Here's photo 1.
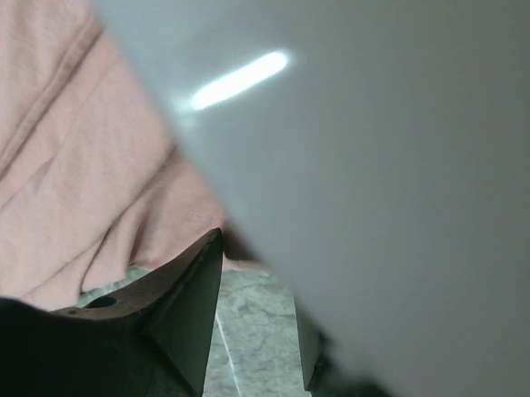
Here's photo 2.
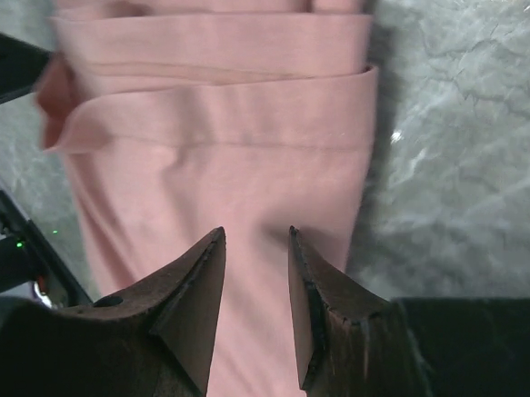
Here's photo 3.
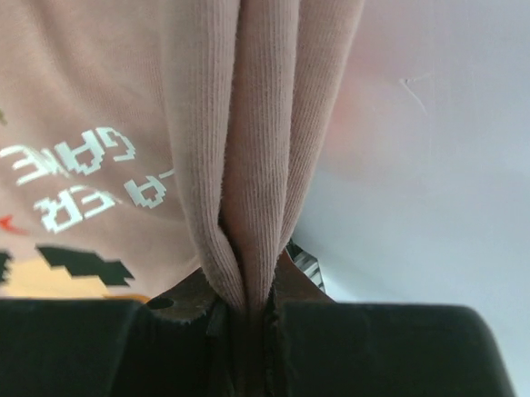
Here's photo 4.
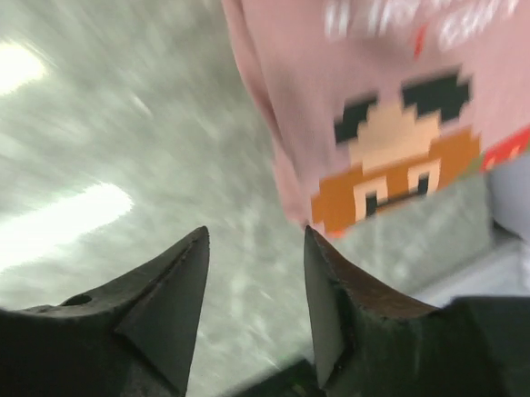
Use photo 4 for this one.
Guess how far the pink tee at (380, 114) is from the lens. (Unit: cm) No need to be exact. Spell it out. Nineteen centimetres
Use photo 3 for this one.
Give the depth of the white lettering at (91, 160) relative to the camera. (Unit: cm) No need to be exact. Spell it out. Nineteen centimetres
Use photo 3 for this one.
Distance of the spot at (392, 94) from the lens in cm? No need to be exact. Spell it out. Twenty-three centimetres
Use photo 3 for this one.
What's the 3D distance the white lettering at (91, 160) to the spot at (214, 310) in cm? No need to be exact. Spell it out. Fifteen centimetres
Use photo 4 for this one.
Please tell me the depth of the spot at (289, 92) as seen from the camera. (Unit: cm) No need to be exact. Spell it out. Eighteen centimetres
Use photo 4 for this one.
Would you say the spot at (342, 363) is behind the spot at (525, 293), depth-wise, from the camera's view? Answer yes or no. No
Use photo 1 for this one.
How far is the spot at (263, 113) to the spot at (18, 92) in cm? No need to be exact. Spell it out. Thirteen centimetres
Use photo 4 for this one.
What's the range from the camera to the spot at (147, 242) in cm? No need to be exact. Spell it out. Twenty-seven centimetres
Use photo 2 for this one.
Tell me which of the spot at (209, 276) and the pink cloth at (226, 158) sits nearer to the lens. The spot at (209, 276)
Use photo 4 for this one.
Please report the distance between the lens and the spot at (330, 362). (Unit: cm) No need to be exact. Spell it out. Nine centimetres
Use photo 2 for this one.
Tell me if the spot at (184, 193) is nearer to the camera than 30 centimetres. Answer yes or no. Yes
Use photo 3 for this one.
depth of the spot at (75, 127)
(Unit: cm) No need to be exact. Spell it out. Eighteen centimetres
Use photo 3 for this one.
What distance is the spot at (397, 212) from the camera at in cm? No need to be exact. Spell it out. Twenty-nine centimetres
